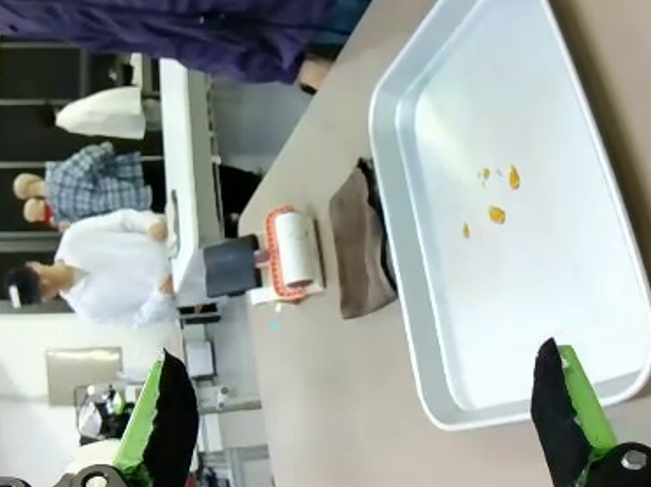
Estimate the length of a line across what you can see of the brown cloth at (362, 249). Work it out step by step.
Physical span ≈ 17.3 cm
Edges: (353, 170), (370, 314)
Apparent span = √((370 − 353)² + (314 − 170)²) = 145 px
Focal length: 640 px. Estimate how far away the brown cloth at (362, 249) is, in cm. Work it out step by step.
Depth = focal length × physical span / apparent span = 640 × 17.3 / 145 = 76.4 cm
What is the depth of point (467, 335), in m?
0.558
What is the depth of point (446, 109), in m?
0.592
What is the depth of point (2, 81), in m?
6.525
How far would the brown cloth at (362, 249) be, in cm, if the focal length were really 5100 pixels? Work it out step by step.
Depth = focal length × physical span / apparent span = 5100 × 17.3 / 145 = 608.5 cm
